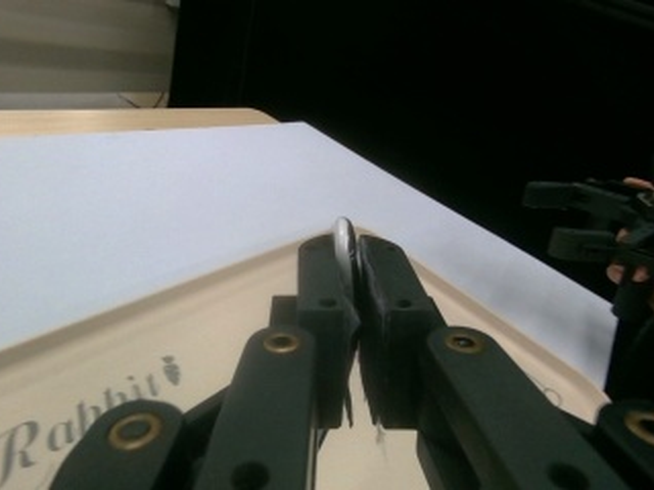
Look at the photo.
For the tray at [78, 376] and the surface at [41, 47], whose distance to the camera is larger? The surface at [41, 47].
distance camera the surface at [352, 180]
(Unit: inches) About 22.4 inches.
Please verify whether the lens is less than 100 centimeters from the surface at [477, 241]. Yes.
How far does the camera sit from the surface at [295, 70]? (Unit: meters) About 1.383 meters.
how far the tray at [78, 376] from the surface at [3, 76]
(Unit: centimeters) About 144.6 centimeters.
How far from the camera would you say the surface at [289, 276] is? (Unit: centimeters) About 34.6 centimeters.
